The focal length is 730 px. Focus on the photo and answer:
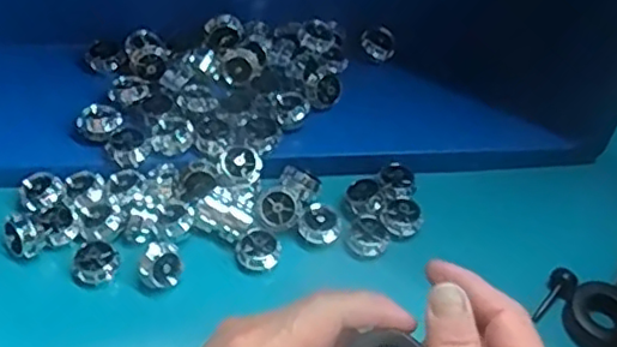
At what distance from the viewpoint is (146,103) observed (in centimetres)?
45.9

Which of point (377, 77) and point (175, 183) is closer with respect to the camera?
point (175, 183)

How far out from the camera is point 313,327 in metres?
0.296

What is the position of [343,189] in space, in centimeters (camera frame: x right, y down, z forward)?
(2.2, 1.0, 45.4)

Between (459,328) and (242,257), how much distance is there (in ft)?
0.493

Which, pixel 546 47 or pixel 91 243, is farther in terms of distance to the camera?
pixel 546 47

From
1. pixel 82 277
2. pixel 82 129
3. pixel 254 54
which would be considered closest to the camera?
pixel 82 277

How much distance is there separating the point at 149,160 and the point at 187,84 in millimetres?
59

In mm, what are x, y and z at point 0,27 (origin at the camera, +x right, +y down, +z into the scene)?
(-220, -105, 523)

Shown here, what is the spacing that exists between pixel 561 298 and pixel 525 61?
7.87 inches

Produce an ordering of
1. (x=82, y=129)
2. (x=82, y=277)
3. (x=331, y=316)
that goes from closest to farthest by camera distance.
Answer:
(x=331, y=316) < (x=82, y=277) < (x=82, y=129)

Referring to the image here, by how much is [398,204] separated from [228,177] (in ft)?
0.342

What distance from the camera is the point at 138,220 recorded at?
41.0 centimetres

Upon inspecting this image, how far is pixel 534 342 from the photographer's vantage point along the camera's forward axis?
12.21 inches

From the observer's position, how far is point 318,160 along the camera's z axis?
0.450m

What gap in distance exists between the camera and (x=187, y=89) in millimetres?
463

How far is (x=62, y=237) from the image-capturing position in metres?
0.415

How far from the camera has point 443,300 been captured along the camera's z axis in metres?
0.311

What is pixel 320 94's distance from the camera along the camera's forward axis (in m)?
0.472

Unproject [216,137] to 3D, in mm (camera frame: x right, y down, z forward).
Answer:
(-56, -22, 445)

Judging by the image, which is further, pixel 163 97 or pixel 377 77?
pixel 377 77

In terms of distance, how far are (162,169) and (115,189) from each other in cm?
3.0

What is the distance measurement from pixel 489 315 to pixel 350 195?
0.457 feet
